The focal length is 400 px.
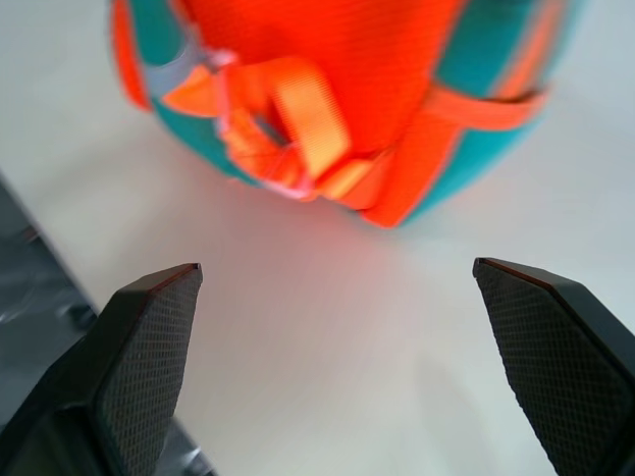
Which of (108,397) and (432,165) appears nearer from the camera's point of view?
(108,397)

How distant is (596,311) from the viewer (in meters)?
0.07

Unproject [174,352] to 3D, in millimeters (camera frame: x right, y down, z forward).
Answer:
(-30, 24, 83)

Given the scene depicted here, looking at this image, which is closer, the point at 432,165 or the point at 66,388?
the point at 66,388

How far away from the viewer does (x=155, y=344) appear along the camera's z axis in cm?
7.3

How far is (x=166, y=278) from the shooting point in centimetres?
8.7

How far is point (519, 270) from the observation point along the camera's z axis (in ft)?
0.28

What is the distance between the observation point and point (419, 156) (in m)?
0.14

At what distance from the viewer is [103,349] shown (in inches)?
2.43

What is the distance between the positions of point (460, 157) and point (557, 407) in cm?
9.4

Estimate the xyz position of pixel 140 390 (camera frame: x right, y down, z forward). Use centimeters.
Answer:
(-3.0, 2.6, 6.6)

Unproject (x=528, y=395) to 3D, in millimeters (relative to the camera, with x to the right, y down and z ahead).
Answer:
(42, 32, 80)

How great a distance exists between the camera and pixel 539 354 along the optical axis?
3.01 inches

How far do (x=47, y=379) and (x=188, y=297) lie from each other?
38 millimetres

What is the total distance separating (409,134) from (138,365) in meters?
0.11

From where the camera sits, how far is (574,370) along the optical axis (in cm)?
6.7

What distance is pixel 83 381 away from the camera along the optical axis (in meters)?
0.06

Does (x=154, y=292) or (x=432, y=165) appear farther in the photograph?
(x=432, y=165)

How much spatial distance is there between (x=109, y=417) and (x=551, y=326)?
7.5cm

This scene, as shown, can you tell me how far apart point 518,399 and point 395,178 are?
0.307ft
